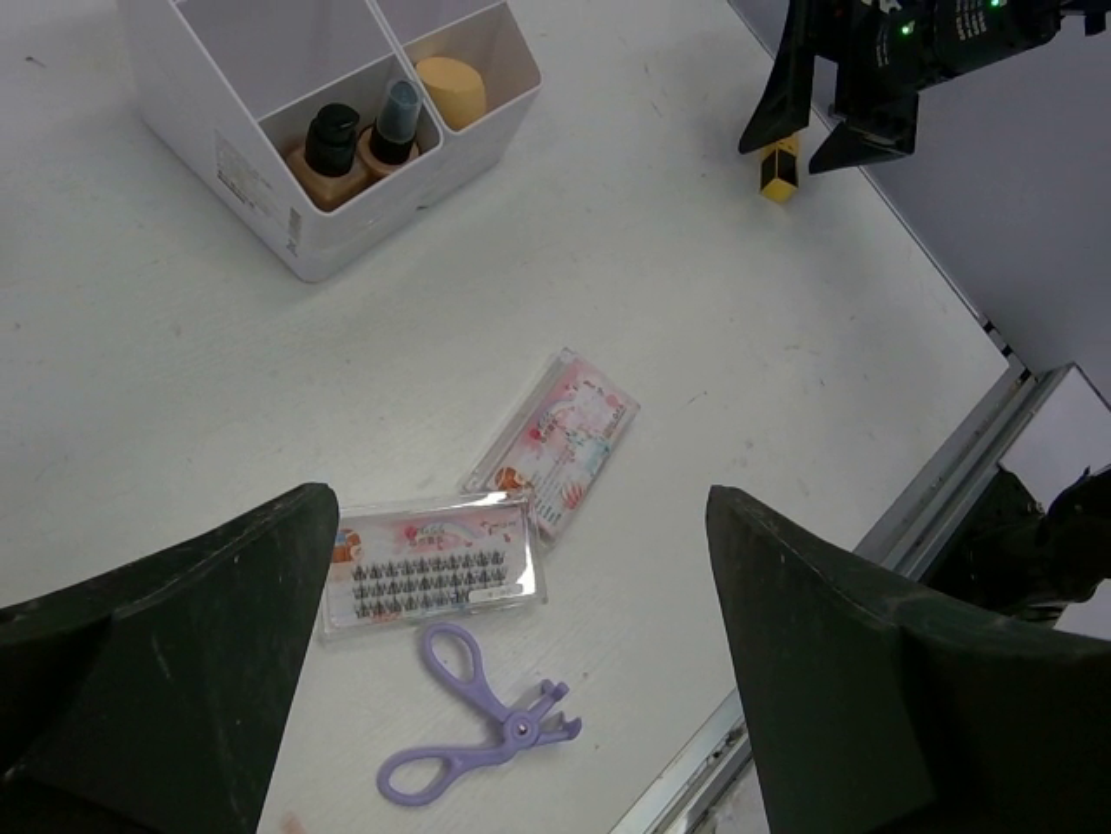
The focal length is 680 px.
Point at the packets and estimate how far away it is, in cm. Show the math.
Position in the image: (429, 565)
Opposite edges: (416, 510), (434, 616)
Span in pixels = sqrt((434 - 416)^2 + (616 - 510)^2) = 108 px
Actual span: about 5.6 cm
Distance = focal length * actual span / span in pixels = 680 * 5.6 / 108 = 35.3 cm
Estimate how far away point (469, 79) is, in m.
0.391
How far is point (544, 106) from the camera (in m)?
0.520
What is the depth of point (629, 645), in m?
0.397
